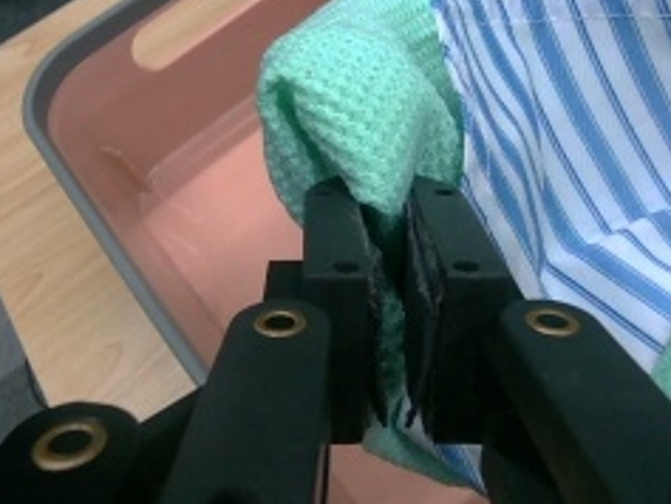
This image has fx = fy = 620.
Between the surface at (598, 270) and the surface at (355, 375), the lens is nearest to the surface at (355, 375).
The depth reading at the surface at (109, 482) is 55 millimeters.
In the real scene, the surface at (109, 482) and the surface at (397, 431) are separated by 51 millimeters, point to point.
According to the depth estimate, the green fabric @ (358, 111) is 90 millimeters from the camera.
